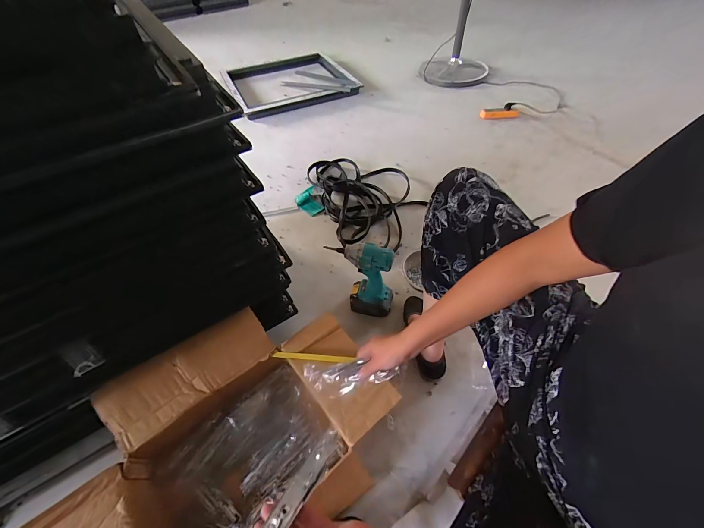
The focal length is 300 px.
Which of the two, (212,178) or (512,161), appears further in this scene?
(512,161)

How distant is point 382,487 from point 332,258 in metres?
0.693

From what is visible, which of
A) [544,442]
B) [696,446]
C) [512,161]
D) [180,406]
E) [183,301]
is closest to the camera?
[696,446]

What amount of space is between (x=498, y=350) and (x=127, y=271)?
61.0 centimetres

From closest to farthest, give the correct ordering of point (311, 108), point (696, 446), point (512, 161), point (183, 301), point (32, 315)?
point (696, 446)
point (32, 315)
point (183, 301)
point (512, 161)
point (311, 108)

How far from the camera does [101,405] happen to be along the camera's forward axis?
0.607 meters

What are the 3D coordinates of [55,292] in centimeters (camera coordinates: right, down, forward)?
(-43.3, 4.1, 44.6)

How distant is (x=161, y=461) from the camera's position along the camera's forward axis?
66.1cm

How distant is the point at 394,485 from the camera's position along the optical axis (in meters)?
0.667

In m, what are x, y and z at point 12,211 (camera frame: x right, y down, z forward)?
(-0.402, -0.062, 0.361)

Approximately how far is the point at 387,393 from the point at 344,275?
0.493m

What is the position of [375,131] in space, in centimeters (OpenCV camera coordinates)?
(12.4, -71.2, 164.0)

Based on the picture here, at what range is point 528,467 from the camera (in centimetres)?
37.0

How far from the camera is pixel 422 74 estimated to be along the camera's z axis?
2.058m

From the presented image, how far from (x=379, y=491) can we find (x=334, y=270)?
2.111 feet

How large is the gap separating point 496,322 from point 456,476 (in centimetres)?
24.1

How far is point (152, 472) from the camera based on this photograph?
0.644 metres

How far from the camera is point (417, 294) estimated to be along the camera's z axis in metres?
0.986

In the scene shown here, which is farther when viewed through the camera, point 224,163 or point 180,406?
point 180,406

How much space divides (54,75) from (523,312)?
603mm

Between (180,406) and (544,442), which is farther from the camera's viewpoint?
(180,406)

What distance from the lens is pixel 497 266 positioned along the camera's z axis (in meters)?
0.440

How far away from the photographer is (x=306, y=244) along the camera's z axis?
1151 mm
